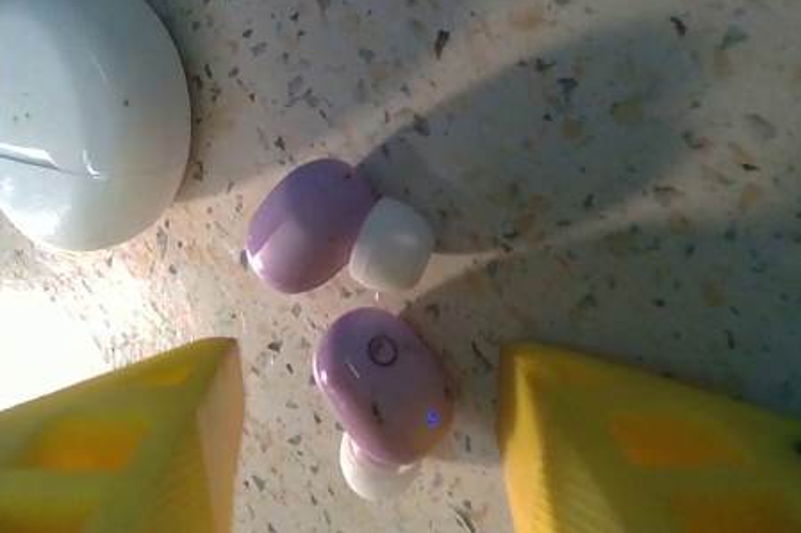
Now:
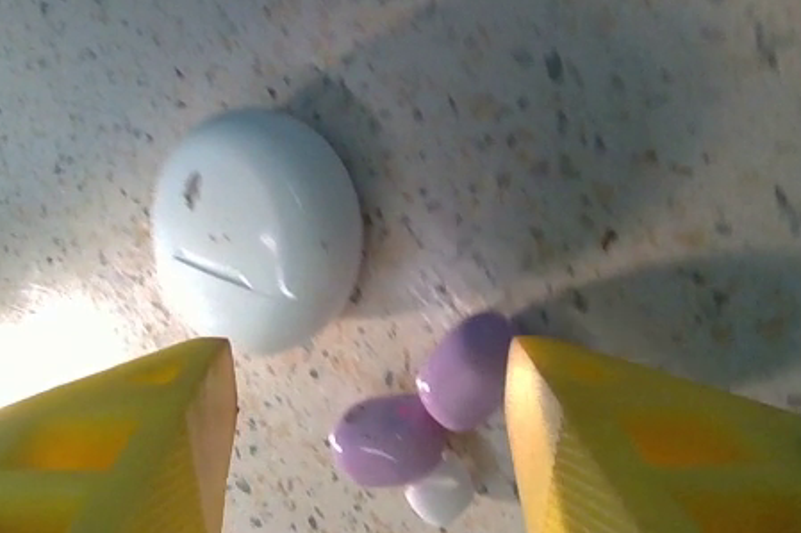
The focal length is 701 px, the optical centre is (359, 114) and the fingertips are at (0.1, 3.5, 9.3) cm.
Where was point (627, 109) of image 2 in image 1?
out of view
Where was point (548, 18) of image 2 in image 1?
out of view
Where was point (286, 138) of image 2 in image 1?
out of view
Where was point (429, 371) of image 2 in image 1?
[252, 233]
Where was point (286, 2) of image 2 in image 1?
out of view
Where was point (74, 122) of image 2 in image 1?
out of view
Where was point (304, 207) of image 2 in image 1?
[100, 63]
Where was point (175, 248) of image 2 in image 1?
out of view
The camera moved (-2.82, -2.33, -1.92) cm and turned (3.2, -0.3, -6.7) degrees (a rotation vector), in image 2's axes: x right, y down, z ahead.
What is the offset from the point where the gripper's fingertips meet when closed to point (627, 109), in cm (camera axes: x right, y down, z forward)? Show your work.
Same point in image 1: out of view, so can't triangulate
Depth ≈ 11.1 cm
Right of the camera = (x - centre x) * depth / focal length = (627 - 359) * 11.1 / 701 = 4.2 cm
Down from the camera = (y - centre y) * depth / focal length = (109 - 114) * 11.1 / 701 = -0.1 cm
Offset = (right, down, depth) - fingertips = (4.2, -0.1, 11.1) - (0.1, 3.5, 9.3) = (4.1, -3.6, 1.8) cm
Would closing now pinch that exact spot? no
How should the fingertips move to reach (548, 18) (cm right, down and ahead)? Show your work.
Same point in image 1: out of view, so can't triangulate
Depth ≈ 11.8 cm
Right of the camera = (x - centre x) * depth / focal length = (548 - 359) * 11.8 / 701 = 3.2 cm
Down from the camera = (y - centre y) * depth / focal length = (18 - 114) * 11.8 / 701 = -1.6 cm
Offset = (right, down, depth) - fingertips = (3.2, -1.6, 11.8) - (0.1, 3.5, 9.3) = (3.1, -5.1, 2.5) cm
Would closing now pinch that exact spot? no
